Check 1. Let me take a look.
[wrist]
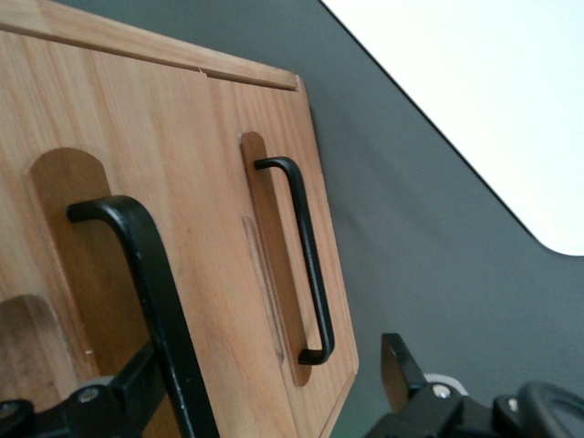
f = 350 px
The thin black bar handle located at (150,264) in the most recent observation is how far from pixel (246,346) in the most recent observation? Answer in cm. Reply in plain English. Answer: Close to 12.5 centimetres.
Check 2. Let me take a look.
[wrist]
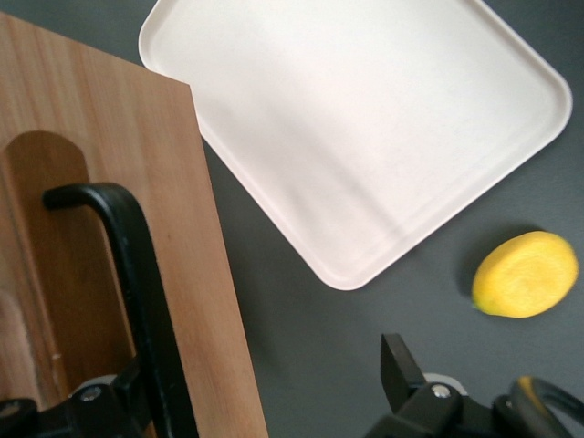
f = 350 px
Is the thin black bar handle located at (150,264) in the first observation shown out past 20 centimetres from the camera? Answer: No
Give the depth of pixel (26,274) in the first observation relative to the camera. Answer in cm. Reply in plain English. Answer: It's 12.4 centimetres away.
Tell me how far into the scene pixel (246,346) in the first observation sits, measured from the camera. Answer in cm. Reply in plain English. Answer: 23.1 centimetres, roughly.
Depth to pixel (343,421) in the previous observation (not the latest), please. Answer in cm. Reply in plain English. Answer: Maybe 45.1 centimetres.
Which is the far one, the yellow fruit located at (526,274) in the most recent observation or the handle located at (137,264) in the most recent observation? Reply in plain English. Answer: The yellow fruit is further away.
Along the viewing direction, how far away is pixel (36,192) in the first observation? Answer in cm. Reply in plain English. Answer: I'd estimate 12.9 centimetres.
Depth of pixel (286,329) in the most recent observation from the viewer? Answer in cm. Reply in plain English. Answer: 40.4 centimetres or so.
